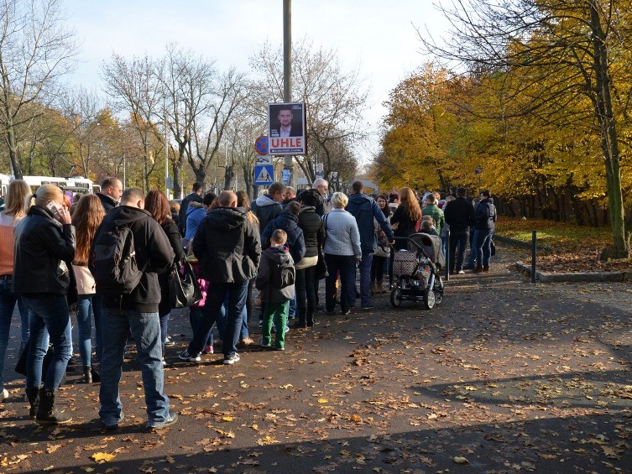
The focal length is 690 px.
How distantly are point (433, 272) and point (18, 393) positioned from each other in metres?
7.00

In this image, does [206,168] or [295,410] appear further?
[206,168]

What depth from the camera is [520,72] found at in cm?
1634

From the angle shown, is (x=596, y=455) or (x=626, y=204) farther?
(x=626, y=204)

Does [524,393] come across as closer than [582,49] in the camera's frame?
Yes

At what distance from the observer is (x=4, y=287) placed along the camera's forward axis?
6.28 meters

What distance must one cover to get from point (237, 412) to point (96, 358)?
110 inches

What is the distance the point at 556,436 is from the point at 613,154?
12541 mm

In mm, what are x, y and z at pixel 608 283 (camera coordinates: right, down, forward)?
(6033, 971, 14297)

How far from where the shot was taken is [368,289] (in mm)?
11717

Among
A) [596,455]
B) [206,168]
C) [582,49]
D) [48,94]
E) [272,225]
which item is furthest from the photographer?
[206,168]

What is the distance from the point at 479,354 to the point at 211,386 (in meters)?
3.31

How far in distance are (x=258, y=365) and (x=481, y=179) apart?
2781 cm

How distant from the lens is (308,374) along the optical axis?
7.33 meters

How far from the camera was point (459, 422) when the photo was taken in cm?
569

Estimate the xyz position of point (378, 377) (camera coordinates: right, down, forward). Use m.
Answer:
(0.66, 1.46, 7.18)

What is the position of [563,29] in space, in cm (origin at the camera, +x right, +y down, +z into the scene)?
(554, -464, 1547)

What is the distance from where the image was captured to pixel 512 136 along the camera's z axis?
21779 mm

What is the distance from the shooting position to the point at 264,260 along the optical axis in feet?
28.3

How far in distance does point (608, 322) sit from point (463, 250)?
20.9 feet

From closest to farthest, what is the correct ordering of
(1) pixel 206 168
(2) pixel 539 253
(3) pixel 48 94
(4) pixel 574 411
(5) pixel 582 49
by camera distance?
(4) pixel 574 411 → (5) pixel 582 49 → (2) pixel 539 253 → (3) pixel 48 94 → (1) pixel 206 168

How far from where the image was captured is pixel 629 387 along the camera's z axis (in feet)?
22.3

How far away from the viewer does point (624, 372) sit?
7337mm
